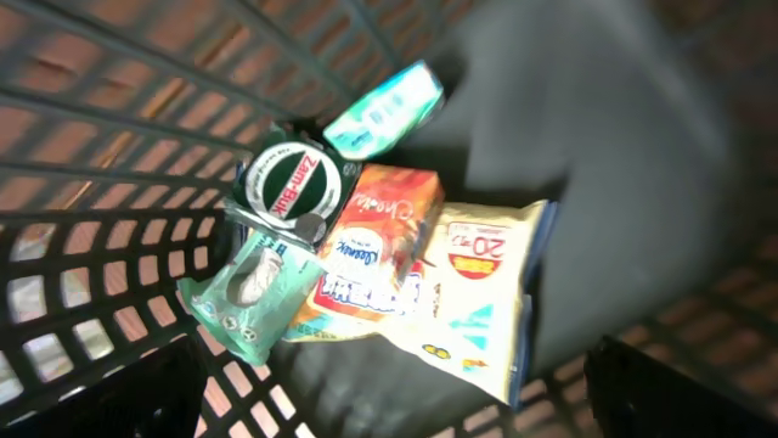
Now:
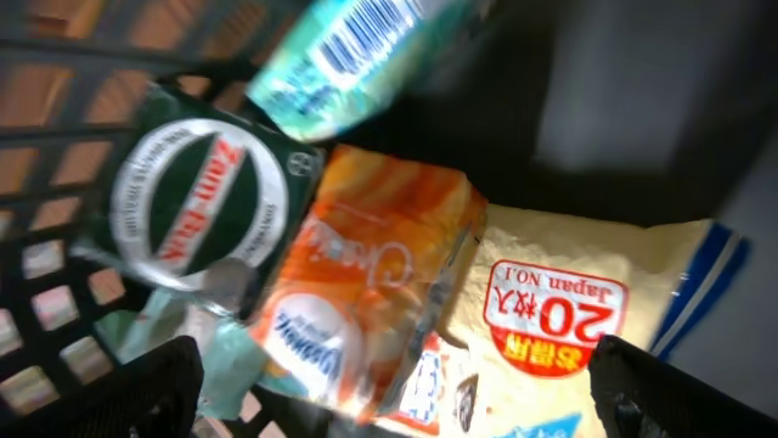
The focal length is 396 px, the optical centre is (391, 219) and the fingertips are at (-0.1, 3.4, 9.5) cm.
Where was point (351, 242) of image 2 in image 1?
[381, 201]
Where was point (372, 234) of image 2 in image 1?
[392, 196]
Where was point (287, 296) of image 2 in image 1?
[344, 230]
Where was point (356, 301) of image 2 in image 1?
[384, 227]
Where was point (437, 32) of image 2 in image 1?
[421, 112]
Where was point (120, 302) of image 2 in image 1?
[205, 270]
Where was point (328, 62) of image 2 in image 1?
[371, 121]
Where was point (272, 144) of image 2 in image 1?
[333, 159]
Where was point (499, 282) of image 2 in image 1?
[451, 231]
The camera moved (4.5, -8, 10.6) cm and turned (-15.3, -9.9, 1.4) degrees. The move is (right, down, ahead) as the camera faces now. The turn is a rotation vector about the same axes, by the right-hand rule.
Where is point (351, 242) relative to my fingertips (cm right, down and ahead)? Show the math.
Same point in image 1: (381, 201)
Lens distortion: small
With the camera's turn undone = (381, 201) rotated by (15.3, 9.9, -1.4) degrees = (450, 89)
Parallax in y = 89 - 242 = -153 px
Pixels from centre = 89 - 219 = -130 px
Depth = (focal length * move down - pixels from centre * move ahead) / parallax = (396 * (-8) - (-130) * 10.6) / (-153) = (-3168 - (-1378)) / (-153) = -1790 / (-153) = 11.7 cm
Right of the camera = (x - centre x) * depth / focal length = (351 - 391) * 11.7 / 396 = -1.2 cm
Down from the camera = (y - centre y) * depth / focal length = (242 - 219) * 11.7 / 396 = 0.7 cm
From the fingertips = (right, down, depth) - fingertips = (-1.2, 0.7, 11.7) - (-0.1, 3.4, 9.5) = (-1.1, -2.7, 2.2) cm
Between the fingers? no
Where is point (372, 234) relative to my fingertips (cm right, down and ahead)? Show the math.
Same point in image 1: (392, 196)
Lens distortion: small
With the camera's turn undone = (392, 196) rotated by (15.3, 9.9, -1.4) degrees = (462, 83)
Parallax in y = 83 - 234 = -151 px
Pixels from centre = 83 - 219 = -136 px
Depth = (focal length * move down - pixels from centre * move ahead) / parallax = (396 * (-8) - (-136) * 10.6) / (-151) = (-3168 - (-1441.6)) / (-151) = -1726.4 / (-151) = 11.4 cm
Right of the camera = (x - centre x) * depth / focal length = (372 - 391) * 11.4 / 396 = -0.5 cm
Down from the camera = (y - centre y) * depth / focal length = (234 - 219) * 11.4 / 396 = 0.4 cm
From the fingertips = (right, down, depth) - fingertips = (-0.5, 0.4, 11.4) - (-0.1, 3.4, 9.5) = (-0.4, -3.0, 1.9) cm
Between the fingers? no
